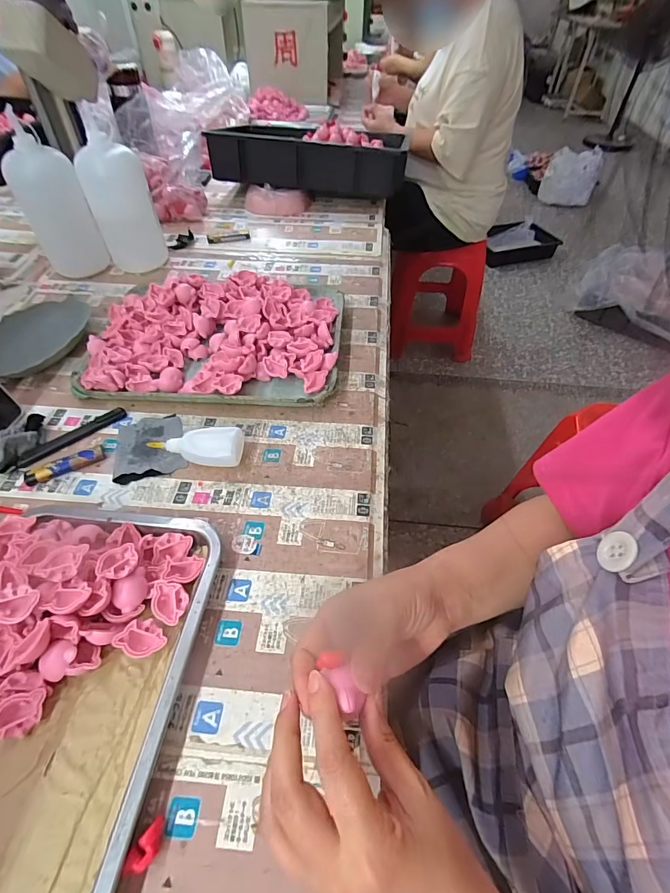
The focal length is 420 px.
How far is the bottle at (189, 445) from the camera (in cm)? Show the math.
Endpoints: (146, 444), (244, 444)
True span ≈ 10.8 cm
Span in pixels = 244 - 146 = 98 px
Distance = focal length × true span / span in pixels = 420 × 10.8 / 98 = 46.3 cm
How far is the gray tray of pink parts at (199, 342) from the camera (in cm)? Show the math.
Endpoints: (88, 340), (339, 350)
True span ≈ 34.7 cm
Span in pixels = √((339 - 88)² + (350 - 340)²) = 251 px
Distance = focal length × true span / span in pixels = 420 × 34.7 / 251 = 58.1 cm
